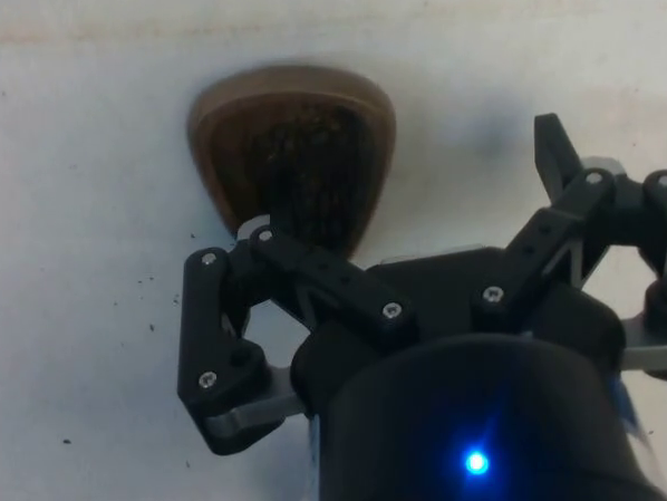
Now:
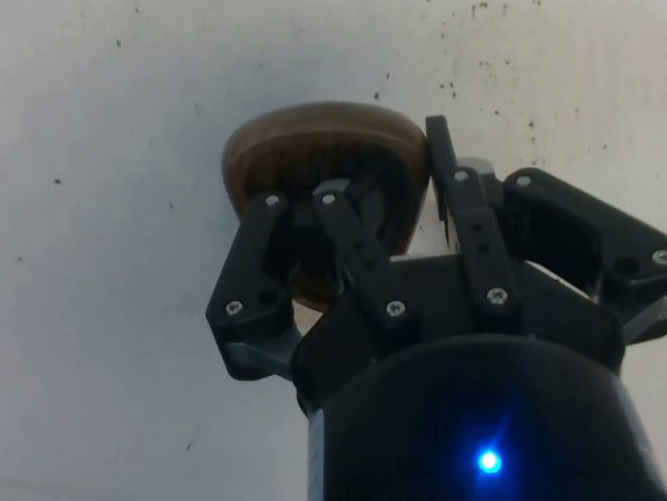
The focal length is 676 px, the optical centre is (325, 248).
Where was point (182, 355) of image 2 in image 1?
out of view
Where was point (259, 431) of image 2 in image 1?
out of view
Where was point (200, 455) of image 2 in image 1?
out of view
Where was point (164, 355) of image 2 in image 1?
out of view
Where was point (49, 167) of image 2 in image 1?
[59, 430]
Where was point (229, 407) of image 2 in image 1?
out of view
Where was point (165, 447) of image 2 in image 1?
out of view
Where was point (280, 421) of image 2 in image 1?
out of view
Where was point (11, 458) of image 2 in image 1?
out of view
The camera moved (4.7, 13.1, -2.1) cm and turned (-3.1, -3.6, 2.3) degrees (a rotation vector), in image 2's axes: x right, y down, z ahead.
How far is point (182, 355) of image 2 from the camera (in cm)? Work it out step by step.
Match in image 1: out of view, so can't triangulate
Depth ≈ 50.4 cm
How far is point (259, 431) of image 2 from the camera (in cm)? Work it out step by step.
Match in image 1: out of view, so can't triangulate
Depth ≈ 56.0 cm
